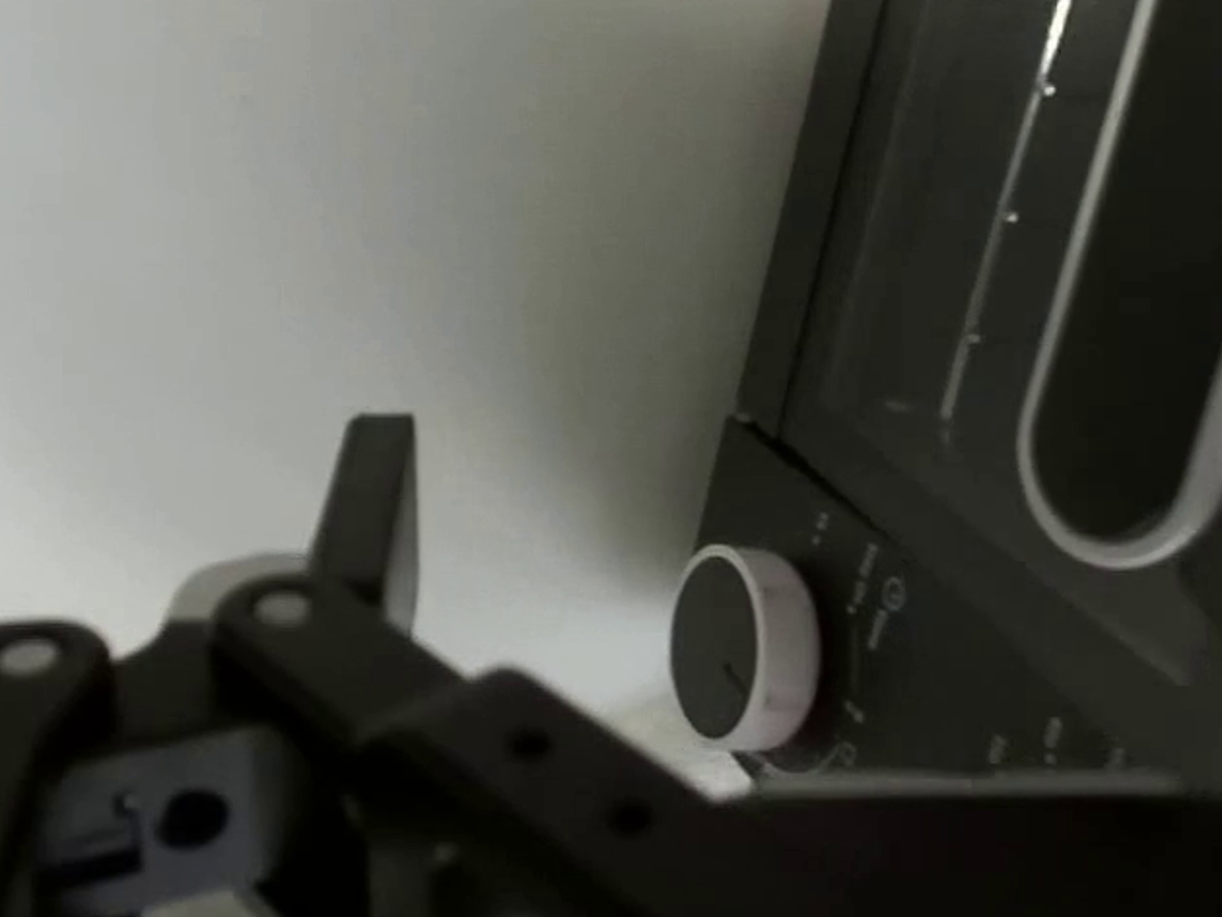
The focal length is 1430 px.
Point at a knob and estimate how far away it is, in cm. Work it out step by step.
Position in the image: (748, 634)
Opposite edges: (746, 548), (746, 750)
Size in pixels = 750 - 548 = 202 px
Real size ≈ 4.1 cm
Depth = focal length × real size / size in pixels = 1430 × 4.1 / 202 = 29.0 cm
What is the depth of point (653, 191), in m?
0.344
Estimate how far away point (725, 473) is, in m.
0.339
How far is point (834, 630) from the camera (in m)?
0.293
